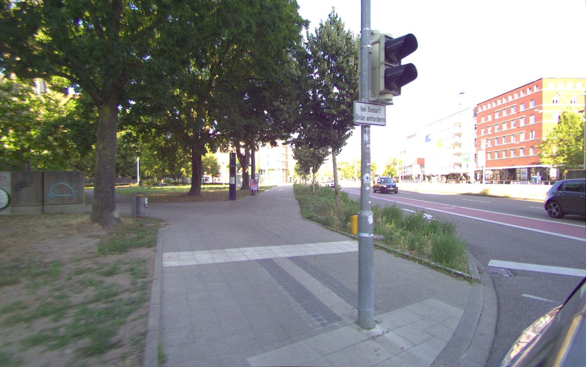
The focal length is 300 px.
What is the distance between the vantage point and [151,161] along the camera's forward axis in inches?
1101

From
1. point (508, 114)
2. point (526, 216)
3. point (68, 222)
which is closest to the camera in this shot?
point (68, 222)

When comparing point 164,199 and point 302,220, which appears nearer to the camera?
point 302,220

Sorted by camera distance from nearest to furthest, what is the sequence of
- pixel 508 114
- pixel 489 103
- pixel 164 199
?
pixel 164 199 < pixel 508 114 < pixel 489 103

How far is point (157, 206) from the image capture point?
13547 millimetres

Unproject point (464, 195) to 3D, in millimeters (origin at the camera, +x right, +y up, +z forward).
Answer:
(13501, -1148, 23345)

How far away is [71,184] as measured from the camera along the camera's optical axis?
1061 cm

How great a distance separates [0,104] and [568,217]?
24.4m

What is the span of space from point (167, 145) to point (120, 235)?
861 inches

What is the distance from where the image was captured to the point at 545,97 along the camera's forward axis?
58.5 m

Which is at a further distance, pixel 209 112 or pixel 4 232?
pixel 209 112

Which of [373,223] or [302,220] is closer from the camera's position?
[373,223]

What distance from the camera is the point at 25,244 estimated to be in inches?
229

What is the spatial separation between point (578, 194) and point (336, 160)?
841 centimetres

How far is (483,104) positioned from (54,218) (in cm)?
9086

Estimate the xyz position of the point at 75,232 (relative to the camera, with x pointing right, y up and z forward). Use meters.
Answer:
(-4.89, -1.16, 6.94)

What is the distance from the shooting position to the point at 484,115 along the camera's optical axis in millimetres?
77088

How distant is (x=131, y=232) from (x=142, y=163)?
6139 cm

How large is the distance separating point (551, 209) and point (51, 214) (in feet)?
59.1

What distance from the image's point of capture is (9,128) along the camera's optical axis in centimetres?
1543

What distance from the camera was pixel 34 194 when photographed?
33.2 feet

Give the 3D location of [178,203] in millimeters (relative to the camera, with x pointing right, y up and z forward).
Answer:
(-5562, -1121, 15213)

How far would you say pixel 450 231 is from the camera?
8887 millimetres
